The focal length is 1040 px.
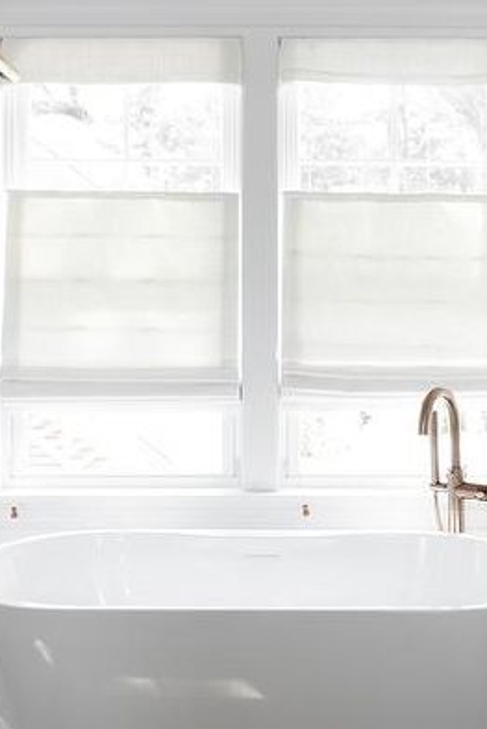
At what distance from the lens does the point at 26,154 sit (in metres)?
3.40

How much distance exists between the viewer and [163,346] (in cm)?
335

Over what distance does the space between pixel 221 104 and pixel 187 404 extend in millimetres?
987

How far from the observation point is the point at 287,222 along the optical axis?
3.35 metres

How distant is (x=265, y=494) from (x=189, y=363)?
484 mm

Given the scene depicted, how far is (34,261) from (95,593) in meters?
1.06

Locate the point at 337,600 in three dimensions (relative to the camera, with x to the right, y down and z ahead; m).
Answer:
(0.28, 0.70, 3.11)

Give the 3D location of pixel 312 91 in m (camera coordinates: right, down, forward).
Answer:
(0.23, -0.90, 3.39)

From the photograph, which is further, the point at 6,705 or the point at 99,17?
the point at 99,17

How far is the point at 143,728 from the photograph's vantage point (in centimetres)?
230

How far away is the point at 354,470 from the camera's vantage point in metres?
3.47

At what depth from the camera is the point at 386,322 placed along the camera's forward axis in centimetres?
333

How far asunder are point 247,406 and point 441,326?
0.68 m

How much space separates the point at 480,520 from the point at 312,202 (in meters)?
1.15

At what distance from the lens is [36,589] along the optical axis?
9.56ft

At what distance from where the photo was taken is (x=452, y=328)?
3.34m

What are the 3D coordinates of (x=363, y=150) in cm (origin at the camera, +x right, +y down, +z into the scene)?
(40, -70, 339)

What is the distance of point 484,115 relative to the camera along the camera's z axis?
11.2 feet

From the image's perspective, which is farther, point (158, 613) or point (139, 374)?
point (139, 374)

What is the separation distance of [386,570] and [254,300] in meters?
0.94

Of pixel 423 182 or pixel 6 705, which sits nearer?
pixel 6 705
